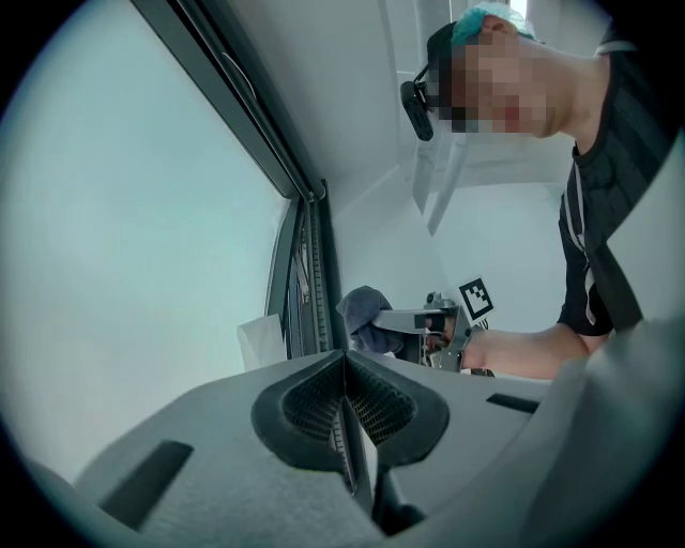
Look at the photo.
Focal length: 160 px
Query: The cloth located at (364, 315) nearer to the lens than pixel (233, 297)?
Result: yes
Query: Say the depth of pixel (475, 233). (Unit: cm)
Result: approximately 136.1 cm
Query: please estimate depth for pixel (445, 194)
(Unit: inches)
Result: approximately 37.4 in
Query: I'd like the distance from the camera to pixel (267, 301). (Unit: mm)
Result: approximately 358 mm
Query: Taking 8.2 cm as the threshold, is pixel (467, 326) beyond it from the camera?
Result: yes
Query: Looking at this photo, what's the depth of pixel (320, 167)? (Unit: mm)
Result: approximately 482 mm
